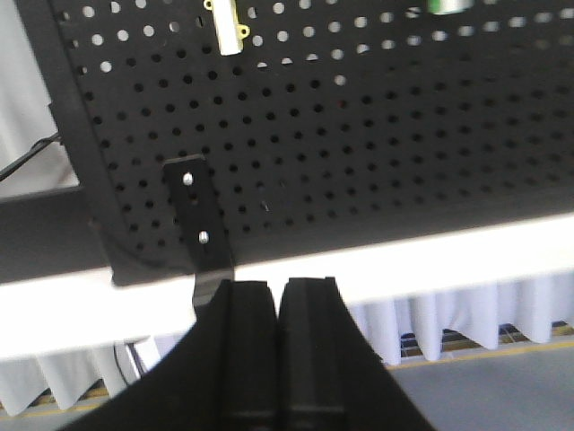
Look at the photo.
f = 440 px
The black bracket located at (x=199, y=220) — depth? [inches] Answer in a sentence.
Relative to the camera, the black bracket located at (x=199, y=220) sits at a depth of 13 inches.
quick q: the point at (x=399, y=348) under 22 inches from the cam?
No.
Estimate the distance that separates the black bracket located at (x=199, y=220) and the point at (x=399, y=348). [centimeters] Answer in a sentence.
The real-world distance between the black bracket located at (x=199, y=220) and the point at (x=399, y=348) is approximately 111 centimeters.
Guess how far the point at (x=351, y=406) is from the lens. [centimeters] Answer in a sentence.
Along the camera's viewing axis, the point at (x=351, y=406) is 7 centimeters out.
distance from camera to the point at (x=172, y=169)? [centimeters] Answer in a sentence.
The distance from the camera to the point at (x=172, y=169) is 30 centimeters.
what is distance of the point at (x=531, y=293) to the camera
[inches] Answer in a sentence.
From the viewpoint of this photo, the point at (x=531, y=293) is 48 inches away.
